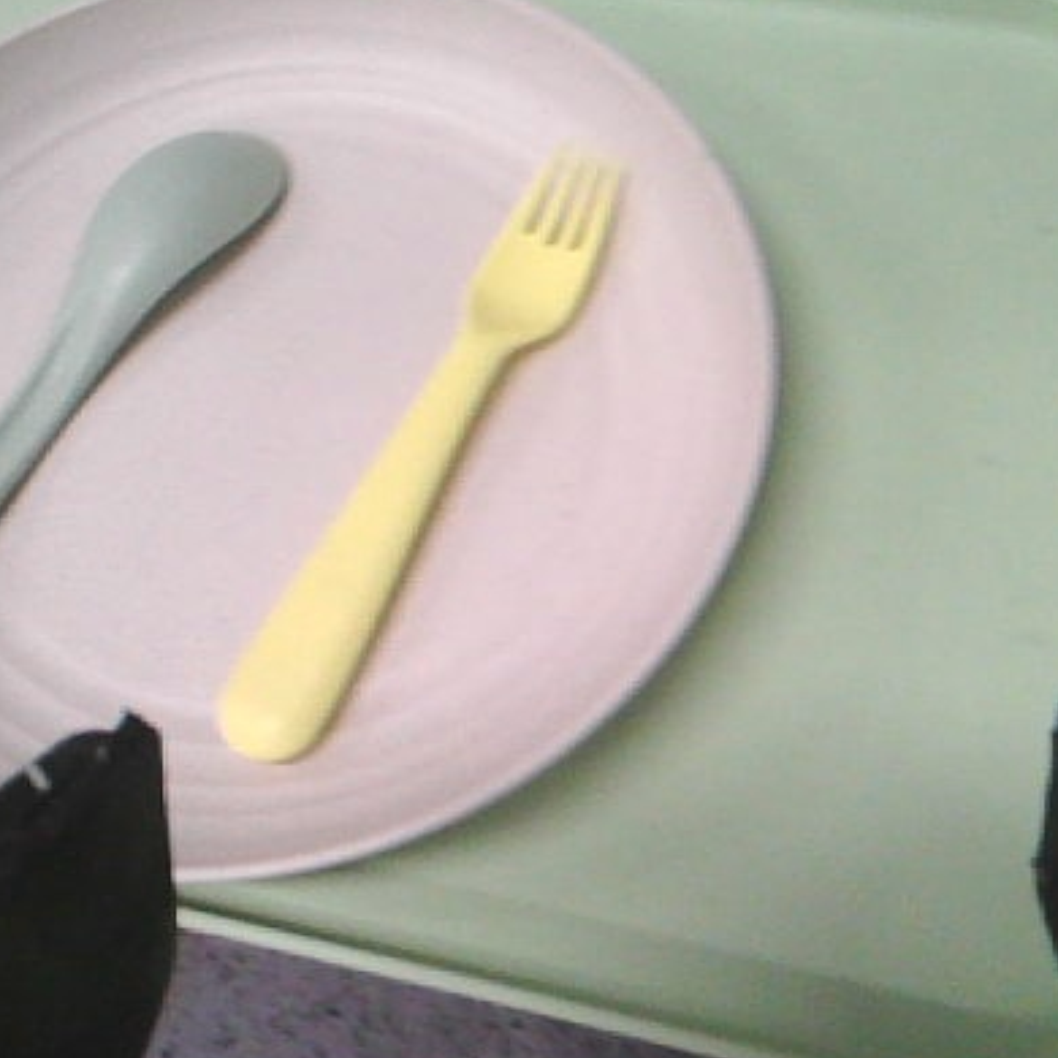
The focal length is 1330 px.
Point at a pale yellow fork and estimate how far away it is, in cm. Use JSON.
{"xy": [294, 674], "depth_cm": 26.9}
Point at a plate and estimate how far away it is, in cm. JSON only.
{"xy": [416, 90], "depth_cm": 34.3}
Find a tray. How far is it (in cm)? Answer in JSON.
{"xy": [771, 874], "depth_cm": 25.8}
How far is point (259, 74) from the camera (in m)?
0.347
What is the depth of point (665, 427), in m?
0.293
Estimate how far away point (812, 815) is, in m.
0.263
